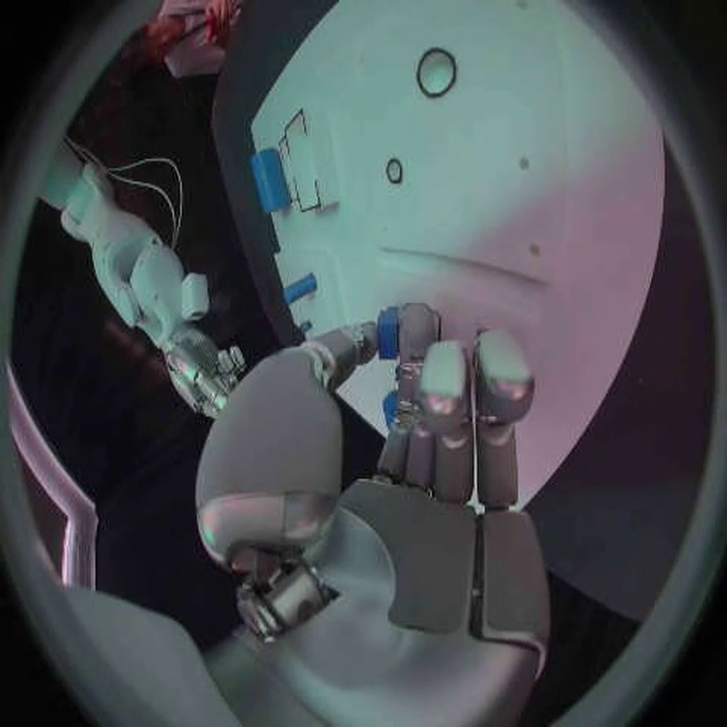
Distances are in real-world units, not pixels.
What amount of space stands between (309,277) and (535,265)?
8.19 inches

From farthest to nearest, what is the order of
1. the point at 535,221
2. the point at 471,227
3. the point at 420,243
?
the point at 420,243 → the point at 471,227 → the point at 535,221

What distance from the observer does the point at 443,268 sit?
11.8 centimetres

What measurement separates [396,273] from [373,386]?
0.465 ft

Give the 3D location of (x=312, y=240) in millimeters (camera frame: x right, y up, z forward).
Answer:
(-59, 110, 214)

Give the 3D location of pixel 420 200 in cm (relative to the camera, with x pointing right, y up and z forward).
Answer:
(3.1, 7.3, 10.1)

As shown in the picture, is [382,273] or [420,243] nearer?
[420,243]

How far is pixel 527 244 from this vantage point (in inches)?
2.79

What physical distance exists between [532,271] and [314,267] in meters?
0.20

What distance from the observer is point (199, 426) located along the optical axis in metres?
0.80

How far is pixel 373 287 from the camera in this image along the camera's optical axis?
0.17 meters

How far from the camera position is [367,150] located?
0.360 ft

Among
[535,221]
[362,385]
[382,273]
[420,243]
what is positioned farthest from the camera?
[362,385]

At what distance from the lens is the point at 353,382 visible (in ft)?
0.99

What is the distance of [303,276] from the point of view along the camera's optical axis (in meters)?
0.24

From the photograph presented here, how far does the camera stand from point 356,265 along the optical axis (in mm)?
179

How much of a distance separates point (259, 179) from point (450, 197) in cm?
21.3

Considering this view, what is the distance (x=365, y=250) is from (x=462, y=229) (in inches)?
3.45

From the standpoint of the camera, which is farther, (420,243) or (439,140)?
(420,243)

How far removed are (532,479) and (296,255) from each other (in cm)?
31.4

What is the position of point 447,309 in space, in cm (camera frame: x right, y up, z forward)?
(5.2, 2.7, 12.4)

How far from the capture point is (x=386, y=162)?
104 mm

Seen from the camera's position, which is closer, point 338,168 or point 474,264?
point 474,264
